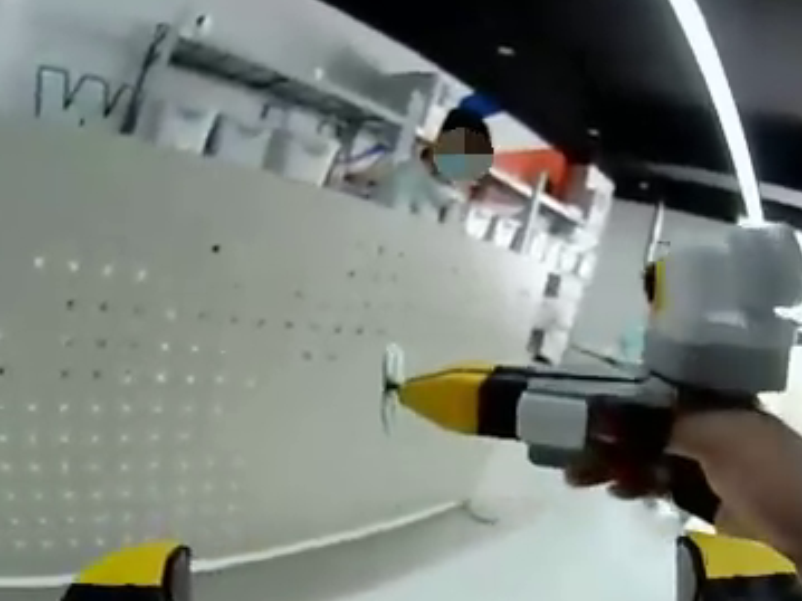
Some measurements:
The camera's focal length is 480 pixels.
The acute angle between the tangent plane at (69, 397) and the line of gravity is 0°.
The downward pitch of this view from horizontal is 7°.
